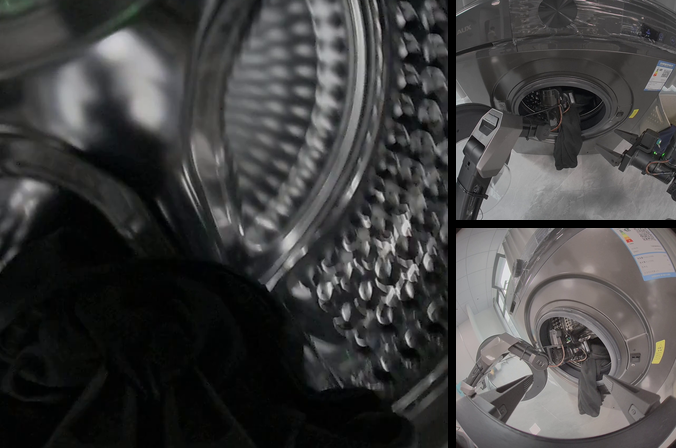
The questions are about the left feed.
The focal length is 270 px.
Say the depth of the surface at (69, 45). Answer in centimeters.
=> Depth: 12.1 cm.
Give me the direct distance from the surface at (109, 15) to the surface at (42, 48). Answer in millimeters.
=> About 45 mm.
